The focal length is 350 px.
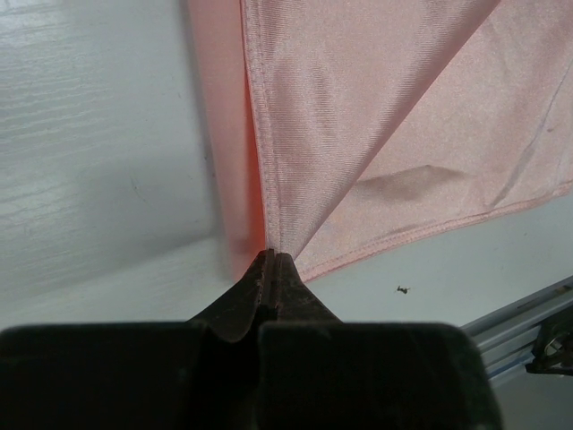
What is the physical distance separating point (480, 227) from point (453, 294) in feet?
0.188

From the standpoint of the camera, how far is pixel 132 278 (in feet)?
0.524

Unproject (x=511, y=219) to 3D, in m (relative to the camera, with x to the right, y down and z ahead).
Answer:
(0.159, -0.001, 0.249)

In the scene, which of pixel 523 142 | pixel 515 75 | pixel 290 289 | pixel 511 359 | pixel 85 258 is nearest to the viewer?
pixel 290 289

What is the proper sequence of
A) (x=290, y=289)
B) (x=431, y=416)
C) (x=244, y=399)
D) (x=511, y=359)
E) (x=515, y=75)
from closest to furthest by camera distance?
(x=431, y=416) < (x=244, y=399) < (x=290, y=289) < (x=515, y=75) < (x=511, y=359)

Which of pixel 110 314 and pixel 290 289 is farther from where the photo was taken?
pixel 110 314

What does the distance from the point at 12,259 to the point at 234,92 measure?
0.110m

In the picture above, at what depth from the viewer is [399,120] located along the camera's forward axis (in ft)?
0.582

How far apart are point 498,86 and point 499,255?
0.132 metres

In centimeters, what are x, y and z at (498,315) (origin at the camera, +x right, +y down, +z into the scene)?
(18.5, 8.5, 30.7)

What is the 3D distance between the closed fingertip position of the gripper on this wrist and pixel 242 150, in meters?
0.049

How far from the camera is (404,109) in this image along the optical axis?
0.575ft

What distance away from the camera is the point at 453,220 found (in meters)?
0.224

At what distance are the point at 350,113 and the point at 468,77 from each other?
0.240 feet

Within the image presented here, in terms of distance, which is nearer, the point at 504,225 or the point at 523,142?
the point at 523,142

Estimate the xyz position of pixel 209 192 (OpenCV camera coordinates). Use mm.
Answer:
(-35, -12, 155)

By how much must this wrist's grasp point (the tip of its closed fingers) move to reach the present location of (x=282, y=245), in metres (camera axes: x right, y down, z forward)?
(0.002, -0.003, 0.032)

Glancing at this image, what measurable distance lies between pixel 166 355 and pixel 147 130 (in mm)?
120

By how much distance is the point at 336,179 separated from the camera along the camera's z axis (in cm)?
17.6

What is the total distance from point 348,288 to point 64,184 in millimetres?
159

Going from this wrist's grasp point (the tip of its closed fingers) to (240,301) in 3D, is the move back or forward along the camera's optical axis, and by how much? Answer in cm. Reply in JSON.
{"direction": "back", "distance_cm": 5.9}

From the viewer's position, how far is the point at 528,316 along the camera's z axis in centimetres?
33.2

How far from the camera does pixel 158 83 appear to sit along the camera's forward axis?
5.05 inches

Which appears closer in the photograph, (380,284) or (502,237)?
(380,284)

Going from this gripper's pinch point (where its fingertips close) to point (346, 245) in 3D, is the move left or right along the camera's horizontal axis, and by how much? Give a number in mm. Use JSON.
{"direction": "right", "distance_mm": 38}

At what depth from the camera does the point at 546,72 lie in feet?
0.649

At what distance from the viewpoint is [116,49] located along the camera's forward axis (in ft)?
0.389
